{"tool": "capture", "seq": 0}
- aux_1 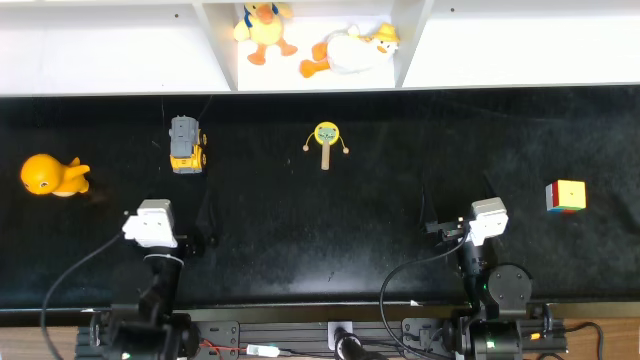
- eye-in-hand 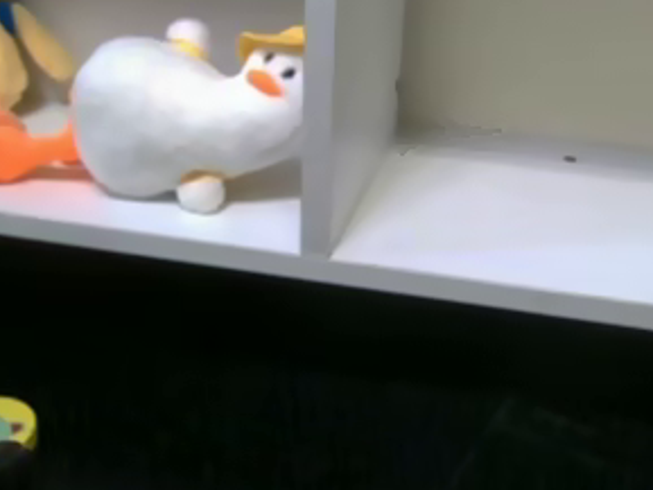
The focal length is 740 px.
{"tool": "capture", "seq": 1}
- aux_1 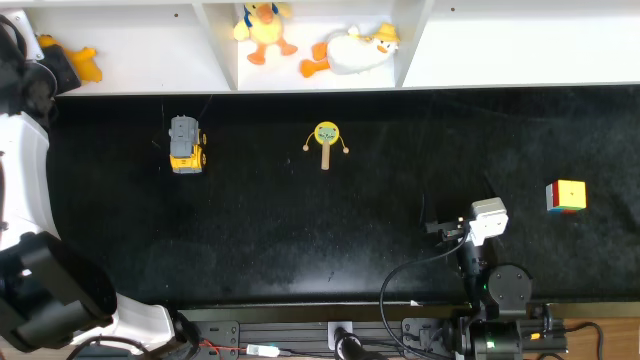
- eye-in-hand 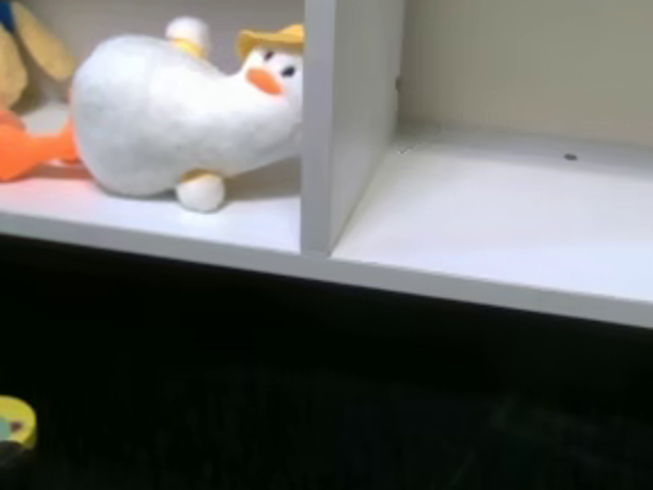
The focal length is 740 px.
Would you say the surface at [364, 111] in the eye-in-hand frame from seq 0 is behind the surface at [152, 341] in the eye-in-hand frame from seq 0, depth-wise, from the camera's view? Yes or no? No.
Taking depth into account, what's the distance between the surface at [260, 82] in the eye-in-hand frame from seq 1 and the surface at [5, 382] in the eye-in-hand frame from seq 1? Around 20 cm.
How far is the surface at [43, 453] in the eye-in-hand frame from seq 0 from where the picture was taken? Around 35 cm.
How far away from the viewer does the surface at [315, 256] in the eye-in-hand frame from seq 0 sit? Around 33 cm.
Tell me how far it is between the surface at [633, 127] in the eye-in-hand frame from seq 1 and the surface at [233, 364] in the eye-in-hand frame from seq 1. Around 28 cm.
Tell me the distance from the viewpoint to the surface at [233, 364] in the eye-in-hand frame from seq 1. Around 40 cm.
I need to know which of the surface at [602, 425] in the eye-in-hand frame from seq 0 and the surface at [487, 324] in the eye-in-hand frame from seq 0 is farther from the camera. The surface at [487, 324] in the eye-in-hand frame from seq 0.
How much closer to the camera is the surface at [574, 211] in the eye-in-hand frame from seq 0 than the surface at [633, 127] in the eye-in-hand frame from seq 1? 7 cm.
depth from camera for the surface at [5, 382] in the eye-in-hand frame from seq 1 Around 39 cm.
